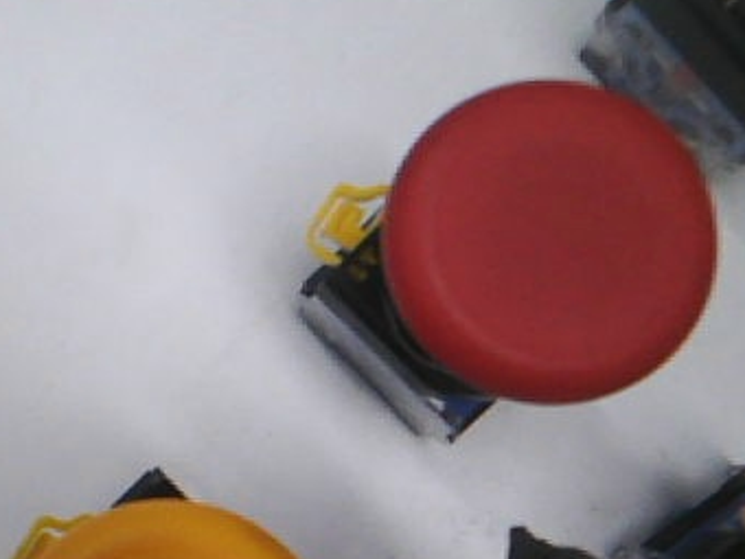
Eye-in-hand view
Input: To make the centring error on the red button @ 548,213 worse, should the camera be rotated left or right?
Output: Left.
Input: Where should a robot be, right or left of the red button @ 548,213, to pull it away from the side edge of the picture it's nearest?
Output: Left.
